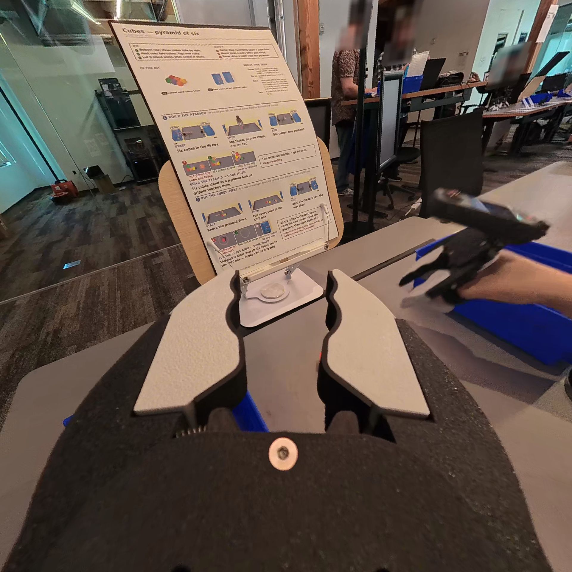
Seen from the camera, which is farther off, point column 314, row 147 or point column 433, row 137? point column 433, row 137
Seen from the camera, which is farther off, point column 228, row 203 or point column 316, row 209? point column 316, row 209
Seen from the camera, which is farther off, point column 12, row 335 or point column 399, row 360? point column 12, row 335
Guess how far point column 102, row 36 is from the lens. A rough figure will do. 170 in
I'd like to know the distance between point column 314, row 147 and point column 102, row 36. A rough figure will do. 261 in
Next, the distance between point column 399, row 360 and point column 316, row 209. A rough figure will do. 19 in
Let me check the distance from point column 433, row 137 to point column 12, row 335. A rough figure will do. 117 in
